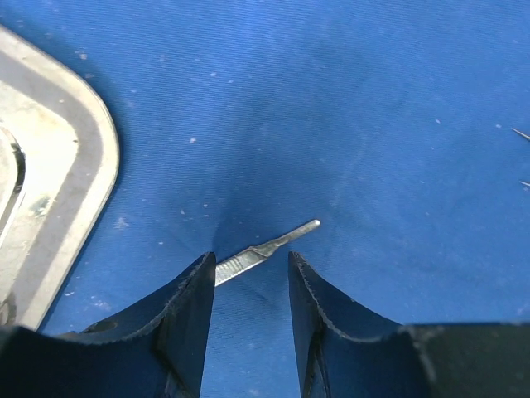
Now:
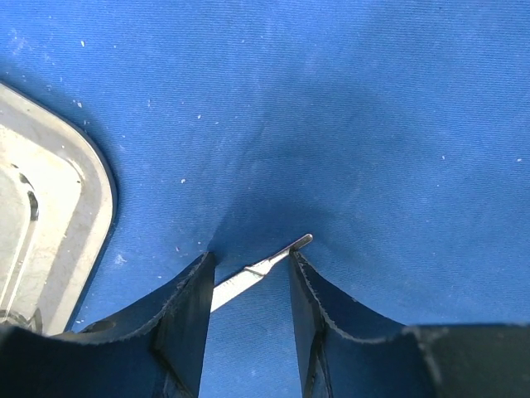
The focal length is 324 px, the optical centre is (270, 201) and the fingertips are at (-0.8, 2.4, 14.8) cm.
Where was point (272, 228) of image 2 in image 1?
[279, 191]
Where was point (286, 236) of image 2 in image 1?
[291, 201]
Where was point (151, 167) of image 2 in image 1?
[160, 124]
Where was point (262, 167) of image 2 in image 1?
[271, 128]
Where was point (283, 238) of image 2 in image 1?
[289, 203]
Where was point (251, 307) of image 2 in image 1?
[253, 277]
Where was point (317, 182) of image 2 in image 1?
[324, 145]
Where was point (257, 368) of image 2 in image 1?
[256, 339]
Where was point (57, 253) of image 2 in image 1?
[45, 220]
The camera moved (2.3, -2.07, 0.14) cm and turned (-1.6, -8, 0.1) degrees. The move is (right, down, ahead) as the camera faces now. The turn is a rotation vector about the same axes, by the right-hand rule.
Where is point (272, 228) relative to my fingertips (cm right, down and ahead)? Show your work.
Same point in image 1: (279, 191)
Lens distortion: small
Without the rotation = (279, 191) rotated by (1.6, 8, -0.1) degrees = (325, 182)
Disparity in x = 325 - 272 = 53 px
Pixels from centre = 325 - 270 = 55 px
Depth = (focal length * move right - pixels from centre * move ahead) / disparity = (324 * 2.3 - 55 * 0.14) / 53 = (745.2 - 7.7) / 53 = 737.5 / 53 = 13.9 cm
Right of the camera = (x - centre x) * depth / focal length = (272 - 270) * 13.9 / 324 = 0.1 cm
Down from the camera = (y - centre y) * depth / focal length = (228 - 201) * 13.9 / 324 = 1.2 cm
From the fingertips = (right, down, depth) - fingertips = (0.1, 1.2, 13.9) - (-0.8, 2.4, 14.8) = (0.9, -1.2, -0.9) cm
If I closed now, would that point be between the fingertips? maybe
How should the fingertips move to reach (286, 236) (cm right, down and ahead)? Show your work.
Same point in image 1: (291, 201)
Lens distortion: small
Without the rotation = (291, 201) rotated by (1.6, 8, -0.1) degrees = (337, 192)
Disparity in x = 337 - 286 = 51 px
Pixels from centre = 337 - 270 = 67 px
Depth = (focal length * move right - pixels from centre * move ahead) / disparity = (324 * 2.3 - 67 * 0.14) / 51 = (745.2 - 9.38) / 51 = 735.82 / 51 = 14.4 cm
Right of the camera = (x - centre x) * depth / focal length = (286 - 270) * 14.4 / 324 = 0.7 cm
Down from the camera = (y - centre y) * depth / focal length = (236 - 201) * 14.4 / 324 = 1.6 cm
From the fingertips = (right, down, depth) - fingertips = (0.7, 1.6, 14.4) - (-0.8, 2.4, 14.8) = (1.5, -0.8, -0.4) cm
If I closed now, would that point be between the fingertips? yes
